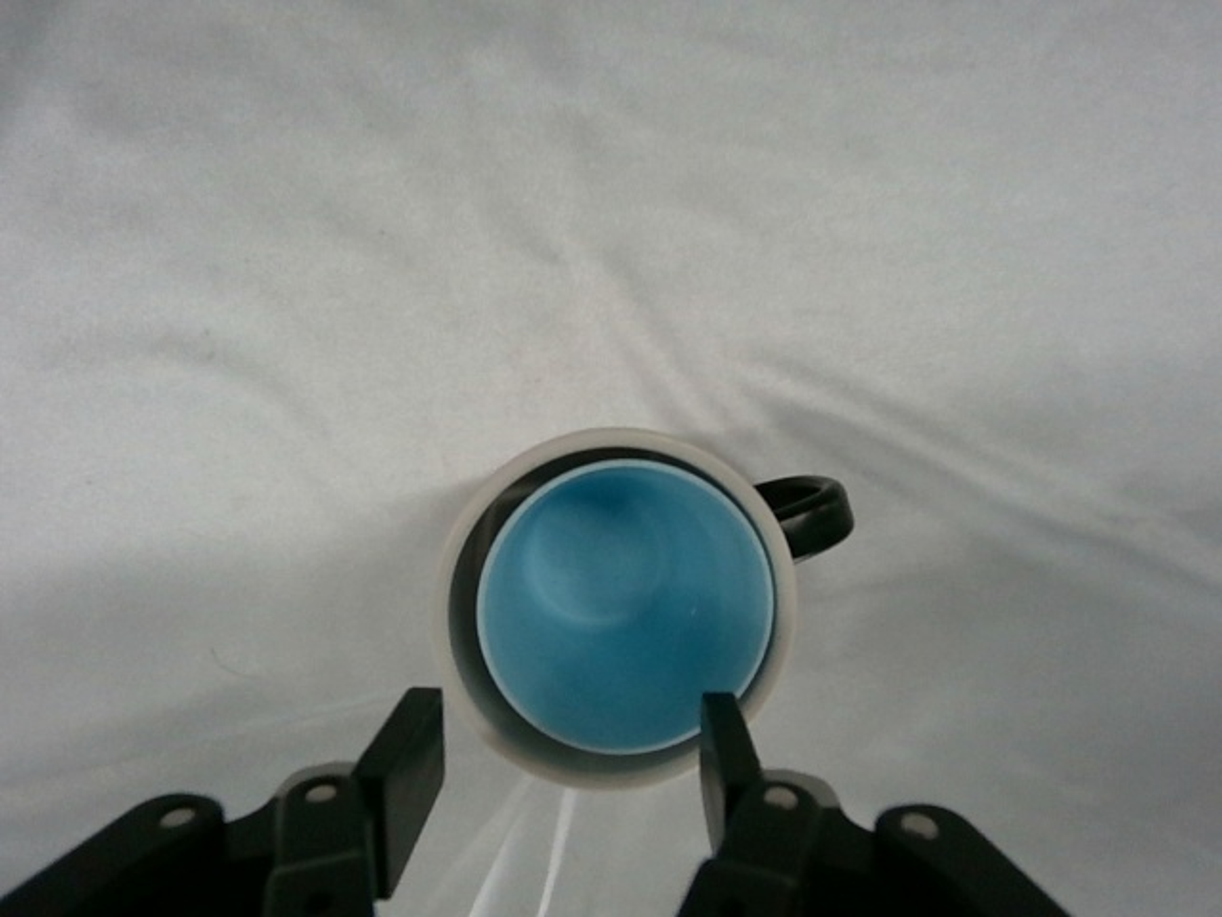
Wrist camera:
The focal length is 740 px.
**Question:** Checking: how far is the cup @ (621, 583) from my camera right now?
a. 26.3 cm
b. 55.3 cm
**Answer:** a

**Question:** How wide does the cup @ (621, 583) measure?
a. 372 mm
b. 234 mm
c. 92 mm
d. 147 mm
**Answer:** c

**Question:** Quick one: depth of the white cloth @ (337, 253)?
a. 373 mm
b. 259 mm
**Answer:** b

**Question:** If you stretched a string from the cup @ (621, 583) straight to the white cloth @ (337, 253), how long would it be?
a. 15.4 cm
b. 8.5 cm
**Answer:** a

